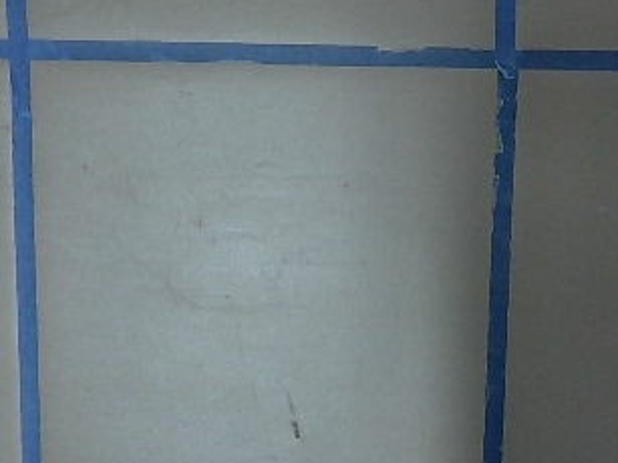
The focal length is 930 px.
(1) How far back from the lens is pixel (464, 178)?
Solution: Roughly 46.2 cm.
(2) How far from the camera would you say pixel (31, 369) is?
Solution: Roughly 50.7 cm.
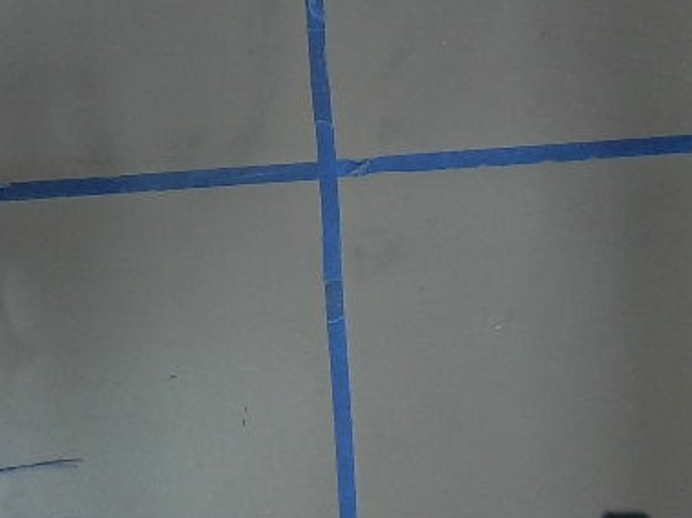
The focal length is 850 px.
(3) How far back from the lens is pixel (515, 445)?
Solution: Roughly 49.6 cm.
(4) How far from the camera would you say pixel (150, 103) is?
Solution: Roughly 45.7 cm.
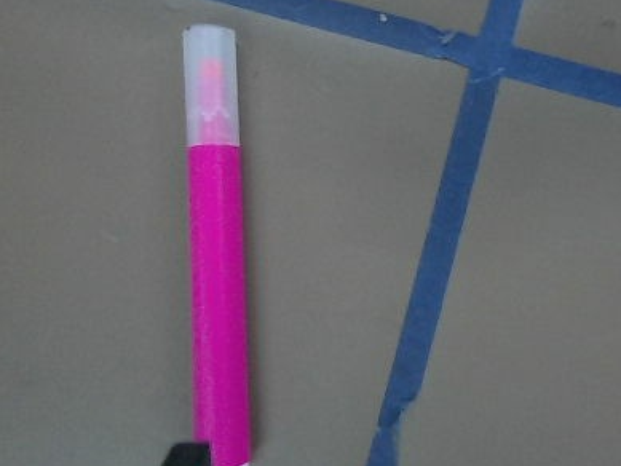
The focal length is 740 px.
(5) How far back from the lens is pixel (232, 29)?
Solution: Roughly 22.9 cm.
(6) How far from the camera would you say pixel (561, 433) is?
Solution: Roughly 21.7 cm.
